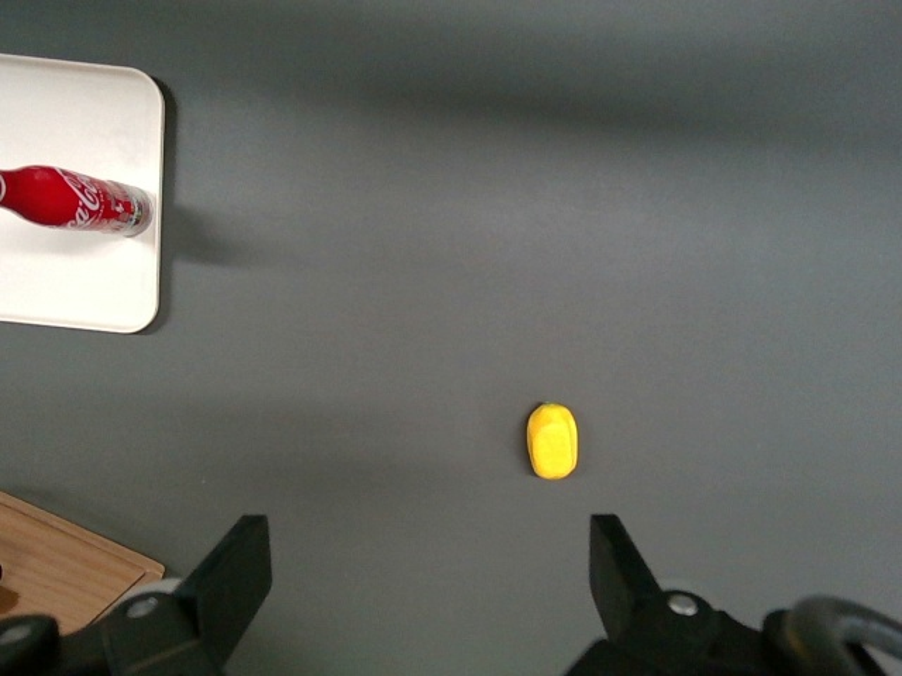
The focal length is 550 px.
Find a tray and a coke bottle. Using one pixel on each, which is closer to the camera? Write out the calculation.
Tray: at (71, 283), depth ≈ 56.2 cm
Coke bottle: at (79, 200), depth ≈ 45.3 cm
Comparison: 45.3 < 56.2
Closer to the camera: coke bottle
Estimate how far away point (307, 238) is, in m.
0.558
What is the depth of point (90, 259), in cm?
55.9
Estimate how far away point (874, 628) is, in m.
0.153
